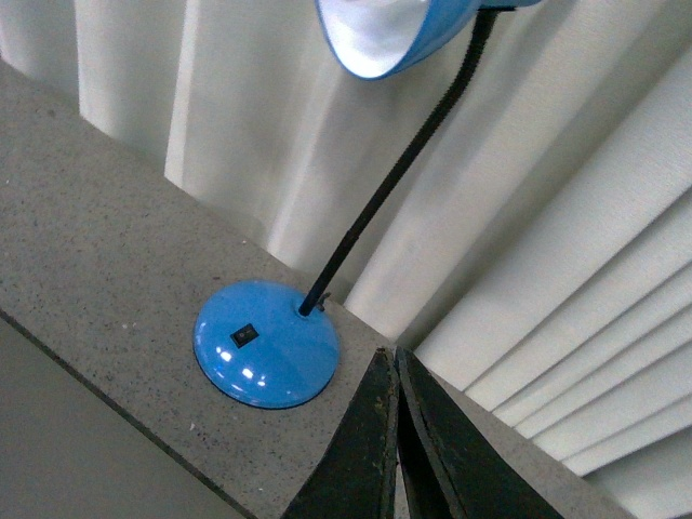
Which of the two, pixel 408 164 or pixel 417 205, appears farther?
pixel 417 205

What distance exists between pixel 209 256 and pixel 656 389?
0.444 meters

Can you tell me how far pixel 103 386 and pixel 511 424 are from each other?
40.0 cm

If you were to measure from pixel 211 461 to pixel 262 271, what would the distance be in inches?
8.55

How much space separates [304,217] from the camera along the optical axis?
460mm

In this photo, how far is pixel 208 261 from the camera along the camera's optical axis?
46.9 cm

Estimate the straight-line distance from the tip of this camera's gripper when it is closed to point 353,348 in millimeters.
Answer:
367

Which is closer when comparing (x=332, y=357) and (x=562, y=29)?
(x=562, y=29)

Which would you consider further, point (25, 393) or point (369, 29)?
point (25, 393)

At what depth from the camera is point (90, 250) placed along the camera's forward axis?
1.371ft

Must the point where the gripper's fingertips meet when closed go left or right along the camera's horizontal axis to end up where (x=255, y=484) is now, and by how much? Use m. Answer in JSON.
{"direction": "left", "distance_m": 0.078}

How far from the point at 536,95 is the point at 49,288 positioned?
1.391ft

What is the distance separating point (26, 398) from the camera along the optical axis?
302mm

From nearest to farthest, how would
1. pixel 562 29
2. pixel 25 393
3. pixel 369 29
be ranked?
pixel 369 29, pixel 562 29, pixel 25 393

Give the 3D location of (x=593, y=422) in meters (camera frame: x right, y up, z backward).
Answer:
(0.238, -0.152, -0.412)

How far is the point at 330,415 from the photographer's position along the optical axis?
395 millimetres

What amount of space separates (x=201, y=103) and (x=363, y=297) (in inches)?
10.51

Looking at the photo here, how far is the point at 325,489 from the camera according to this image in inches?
2.37

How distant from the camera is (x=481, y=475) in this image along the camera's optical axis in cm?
6.3

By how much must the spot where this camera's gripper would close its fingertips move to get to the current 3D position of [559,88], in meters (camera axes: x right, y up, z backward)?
(0.138, 0.144, -0.192)

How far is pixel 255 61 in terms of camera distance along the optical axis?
0.420 meters

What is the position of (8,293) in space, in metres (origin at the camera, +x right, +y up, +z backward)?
(-0.282, -0.024, -0.355)

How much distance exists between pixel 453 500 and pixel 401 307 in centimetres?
40.2

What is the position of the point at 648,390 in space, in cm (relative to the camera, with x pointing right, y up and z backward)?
(25.8, -10.8, -36.5)

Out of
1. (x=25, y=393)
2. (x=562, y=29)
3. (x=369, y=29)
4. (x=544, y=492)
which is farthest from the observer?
(x=544, y=492)

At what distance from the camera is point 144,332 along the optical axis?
1.246ft

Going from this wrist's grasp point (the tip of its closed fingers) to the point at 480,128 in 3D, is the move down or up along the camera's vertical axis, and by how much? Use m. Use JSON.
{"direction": "up", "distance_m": 0.127}
